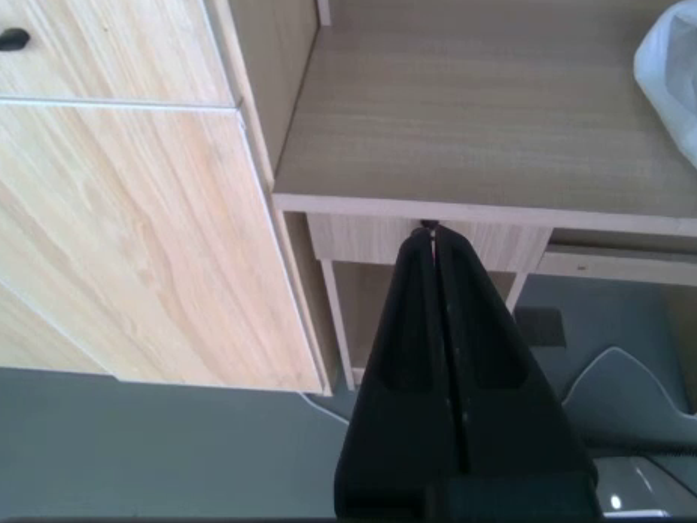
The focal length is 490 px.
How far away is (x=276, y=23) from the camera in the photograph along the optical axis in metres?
0.539

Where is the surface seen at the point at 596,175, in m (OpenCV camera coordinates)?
(0.276, -0.095, 0.542)

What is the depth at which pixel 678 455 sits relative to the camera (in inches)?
40.11

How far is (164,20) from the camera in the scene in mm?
406

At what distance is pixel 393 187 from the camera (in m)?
0.545

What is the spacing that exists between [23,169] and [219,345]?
43.6 centimetres

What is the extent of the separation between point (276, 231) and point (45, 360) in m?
0.781

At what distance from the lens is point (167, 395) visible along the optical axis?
1.167 metres

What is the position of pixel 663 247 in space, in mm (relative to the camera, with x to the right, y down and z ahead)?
(389, -17, 597)

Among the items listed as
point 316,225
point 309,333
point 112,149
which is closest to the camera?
point 112,149

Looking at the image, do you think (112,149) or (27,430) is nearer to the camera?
(112,149)

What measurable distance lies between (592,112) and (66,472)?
1184 mm

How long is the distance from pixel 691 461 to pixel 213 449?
1.016 meters

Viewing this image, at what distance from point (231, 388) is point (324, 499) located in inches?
13.24

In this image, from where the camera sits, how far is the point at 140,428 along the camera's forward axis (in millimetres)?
1126

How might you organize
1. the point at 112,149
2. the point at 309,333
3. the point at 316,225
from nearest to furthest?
the point at 112,149
the point at 316,225
the point at 309,333

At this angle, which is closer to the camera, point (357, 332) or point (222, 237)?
point (222, 237)

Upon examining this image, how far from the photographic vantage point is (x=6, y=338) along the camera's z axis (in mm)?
1024

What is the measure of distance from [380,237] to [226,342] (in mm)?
416

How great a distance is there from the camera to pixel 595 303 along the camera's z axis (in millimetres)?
1235

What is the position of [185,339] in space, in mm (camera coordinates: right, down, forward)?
(-285, 138, 901)

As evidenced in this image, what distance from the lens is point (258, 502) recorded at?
102.0 centimetres

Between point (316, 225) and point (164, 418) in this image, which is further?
point (164, 418)
